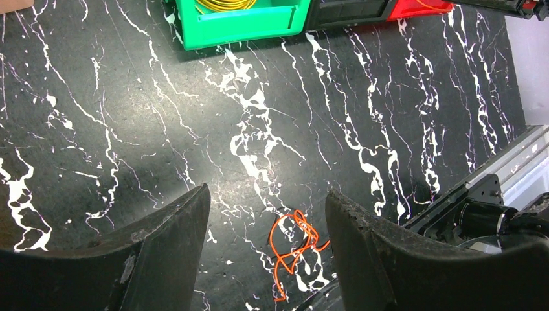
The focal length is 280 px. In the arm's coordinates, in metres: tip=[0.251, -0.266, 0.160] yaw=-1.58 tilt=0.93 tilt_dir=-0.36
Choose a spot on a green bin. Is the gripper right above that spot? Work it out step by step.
Green bin: at (273, 19)
Where the gripper would land: (205, 172)
Gap right in the image ≈ 0.053 m
Gap up in the image ≈ 0.145 m
Image right, in the arm's axes = (cos(yaw), sin(yaw)) = (cos(-1.58), sin(-1.58)) = (-0.009, -1.000)
Image up, in the arm's axes = (-sin(yaw), cos(yaw)) = (1.000, -0.009)
Move = gap right · image right + gap up · image up = 0.053 · (-0.009, -1.000) + 0.145 · (1.000, -0.009) = (0.145, -0.054) m
New position = tip + move = (0.251, -0.266) + (0.145, -0.054) = (0.396, -0.320) m
Distance to move = √(0.145² + (-0.054)²) = 0.155 m
Lined up (within 0.02 m)? 0.155 ≥ 0.02, so no
